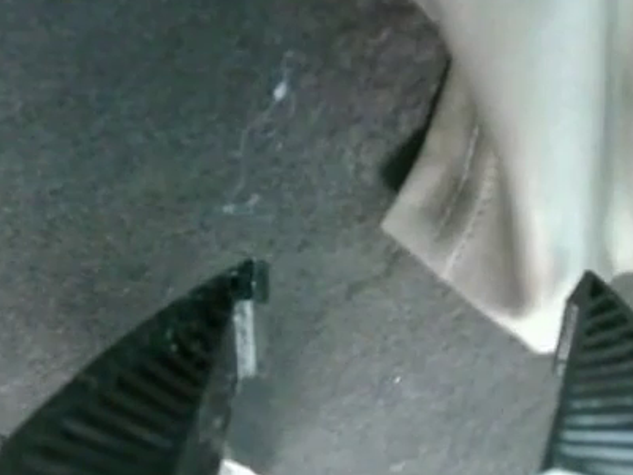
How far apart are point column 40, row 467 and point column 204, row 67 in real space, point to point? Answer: 7.8 cm
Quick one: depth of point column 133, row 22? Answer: 13.0 cm
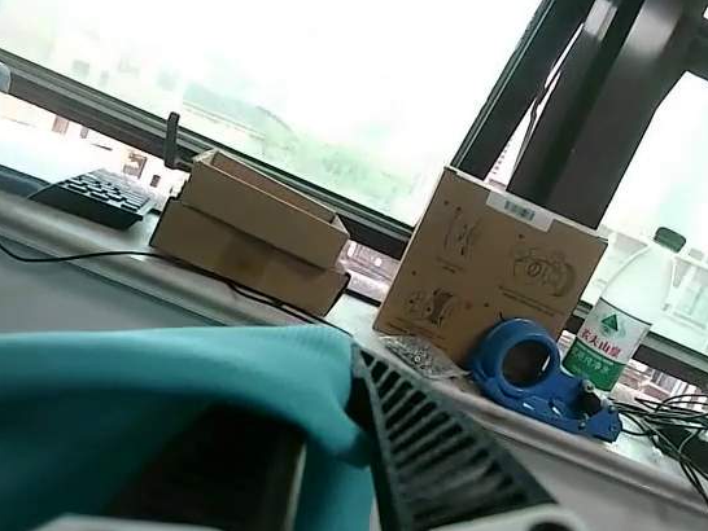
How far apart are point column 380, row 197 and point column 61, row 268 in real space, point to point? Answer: 50.9 cm
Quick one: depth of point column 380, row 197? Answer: 92.3 cm
